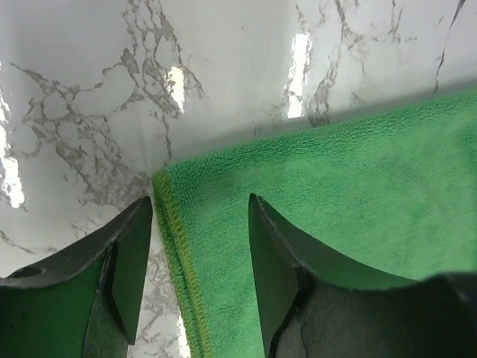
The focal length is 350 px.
the green towel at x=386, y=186 left-right relation to gripper - right
the green towel observed depth - 8 inches
